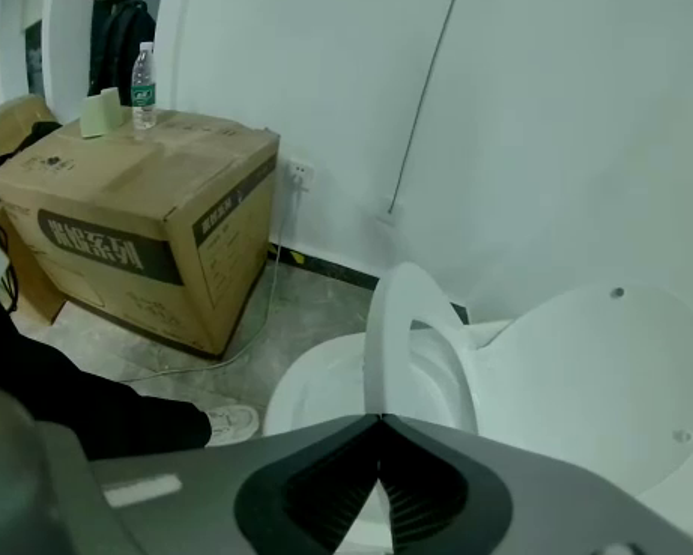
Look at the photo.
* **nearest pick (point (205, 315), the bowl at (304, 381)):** The bowl at (304, 381).
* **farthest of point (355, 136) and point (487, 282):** Point (487, 282).
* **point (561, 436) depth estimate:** 21 cm.
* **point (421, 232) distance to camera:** 84 cm.
